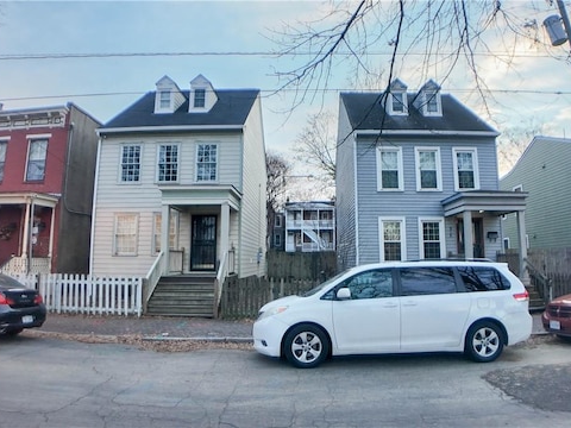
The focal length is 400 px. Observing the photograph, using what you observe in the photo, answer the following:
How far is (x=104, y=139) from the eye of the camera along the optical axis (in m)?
16.8

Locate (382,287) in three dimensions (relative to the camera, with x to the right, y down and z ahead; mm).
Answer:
(1648, 1241, 6717)

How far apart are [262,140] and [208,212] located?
7575mm

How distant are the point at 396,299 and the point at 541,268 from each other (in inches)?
519

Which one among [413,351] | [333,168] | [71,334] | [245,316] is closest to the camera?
[413,351]

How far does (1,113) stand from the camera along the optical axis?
17723 millimetres

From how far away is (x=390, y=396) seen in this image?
200 inches

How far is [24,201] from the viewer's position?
15.9 metres

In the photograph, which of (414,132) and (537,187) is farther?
(537,187)

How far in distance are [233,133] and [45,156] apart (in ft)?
27.1

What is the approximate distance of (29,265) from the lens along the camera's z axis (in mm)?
15553

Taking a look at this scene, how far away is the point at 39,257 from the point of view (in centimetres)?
1698

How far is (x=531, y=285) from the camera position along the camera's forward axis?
1362cm

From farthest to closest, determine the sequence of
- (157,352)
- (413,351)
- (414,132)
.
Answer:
(414,132)
(157,352)
(413,351)

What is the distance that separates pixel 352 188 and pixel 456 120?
18.1 feet

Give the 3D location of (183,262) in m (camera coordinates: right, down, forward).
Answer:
(-3.93, 1.87, 15.79)

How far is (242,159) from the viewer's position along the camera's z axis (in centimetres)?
1609

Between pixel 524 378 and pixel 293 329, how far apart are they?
348 centimetres

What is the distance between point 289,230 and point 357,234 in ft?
105

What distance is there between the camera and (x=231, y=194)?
14.8 metres

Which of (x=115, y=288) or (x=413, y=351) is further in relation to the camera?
(x=115, y=288)

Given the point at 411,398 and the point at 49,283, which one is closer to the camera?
the point at 411,398

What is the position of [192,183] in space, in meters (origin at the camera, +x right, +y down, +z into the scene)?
(-3.67, -1.20, 16.05)
